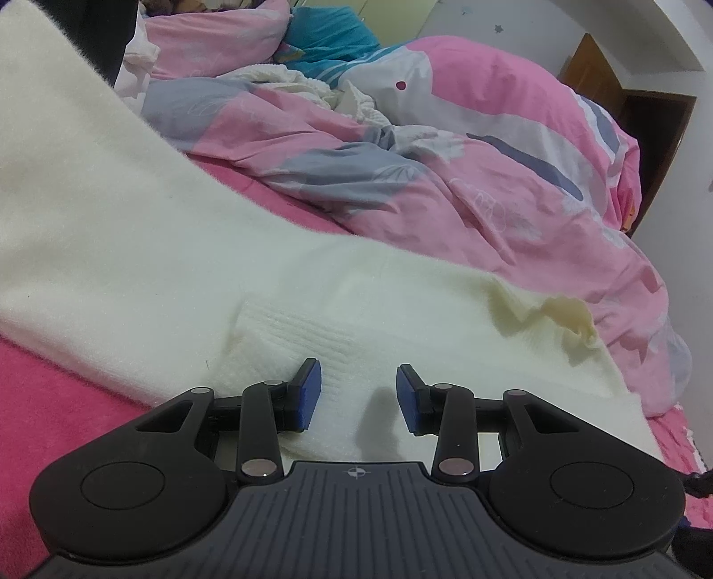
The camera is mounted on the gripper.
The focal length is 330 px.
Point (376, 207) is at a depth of 13 inches.
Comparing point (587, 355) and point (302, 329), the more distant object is point (587, 355).
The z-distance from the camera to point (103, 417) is 4 inches.
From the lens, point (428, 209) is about 13 inches away.
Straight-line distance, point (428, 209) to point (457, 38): 23 inches.
